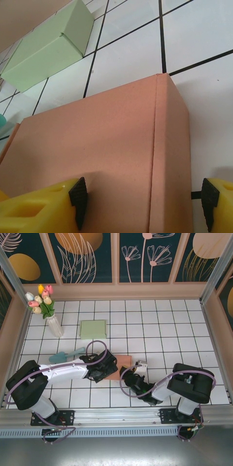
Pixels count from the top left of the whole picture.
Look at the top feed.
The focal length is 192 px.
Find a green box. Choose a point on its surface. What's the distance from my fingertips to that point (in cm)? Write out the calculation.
Where the fingertips would meet: pixel (144, 189), depth ≈ 9.3 cm
Green box: pixel (51, 45), depth ≈ 26.1 cm
Forward = object depth − fingertip depth = 26.1 − 9.3 = 16.8 cm
Right of the fingertips ≈ -12.4 cm
Down from the fingertips ≈ -13.4 cm
Total distance = √(forward² + right² + down²) = √(16.8² + (-12.4)² + (-13.4)²) = 24.8 cm
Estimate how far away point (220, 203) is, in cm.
7.3
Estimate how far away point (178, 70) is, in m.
0.164
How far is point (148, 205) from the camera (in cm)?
7.8
